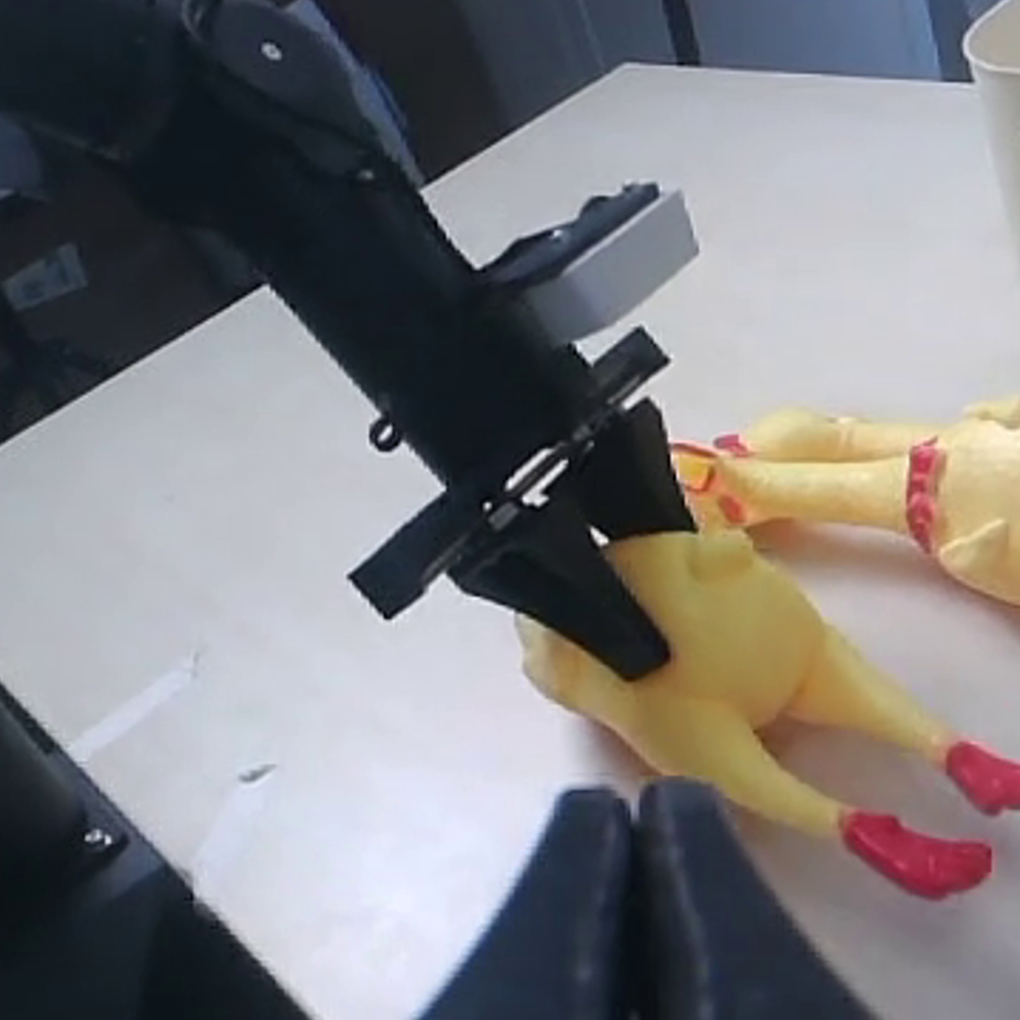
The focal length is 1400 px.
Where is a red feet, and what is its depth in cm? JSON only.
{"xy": [933, 867], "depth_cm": 41.2}
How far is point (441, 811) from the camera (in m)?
0.549
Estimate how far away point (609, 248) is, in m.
0.405
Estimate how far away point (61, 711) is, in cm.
68.9
